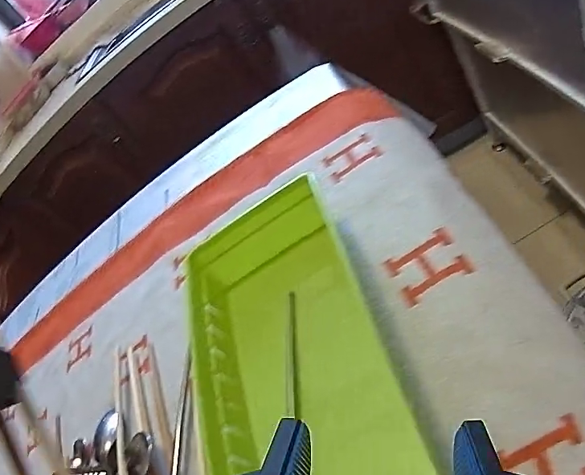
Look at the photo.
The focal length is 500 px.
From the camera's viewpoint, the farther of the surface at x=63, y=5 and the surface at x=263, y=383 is the surface at x=63, y=5.
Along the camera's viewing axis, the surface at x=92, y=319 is 520 millimeters out.
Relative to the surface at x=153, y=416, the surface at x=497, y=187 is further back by 786 millimeters.
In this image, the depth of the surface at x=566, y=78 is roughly 627 millimeters.
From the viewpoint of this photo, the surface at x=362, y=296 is 269 millimeters away.
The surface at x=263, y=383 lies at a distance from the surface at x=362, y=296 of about 101 millimeters.
